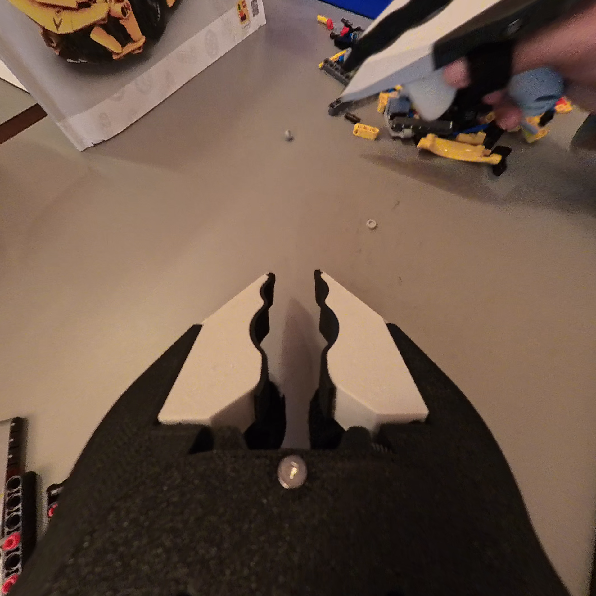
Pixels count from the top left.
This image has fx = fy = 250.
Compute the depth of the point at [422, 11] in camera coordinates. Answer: 6.5 inches.
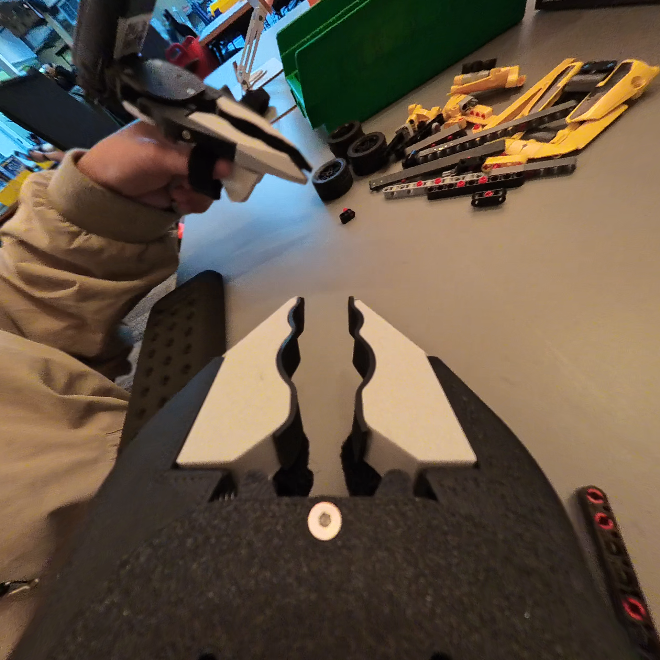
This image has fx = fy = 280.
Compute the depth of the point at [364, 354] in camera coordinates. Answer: 4.0 inches.
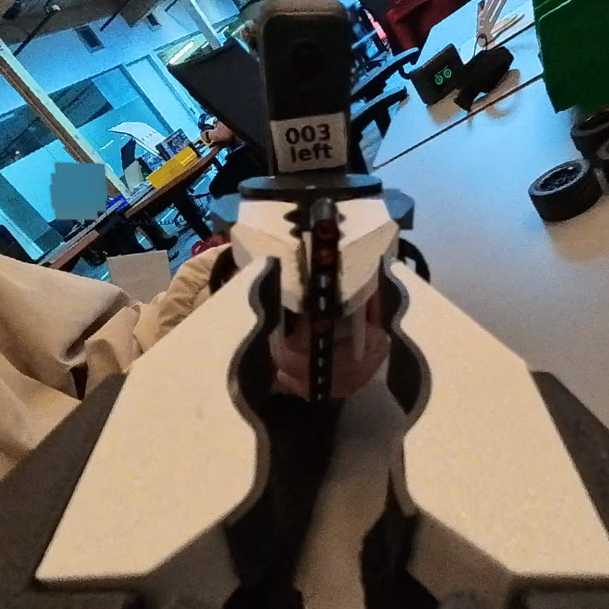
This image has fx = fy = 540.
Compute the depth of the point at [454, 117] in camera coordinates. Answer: 28.6 inches.
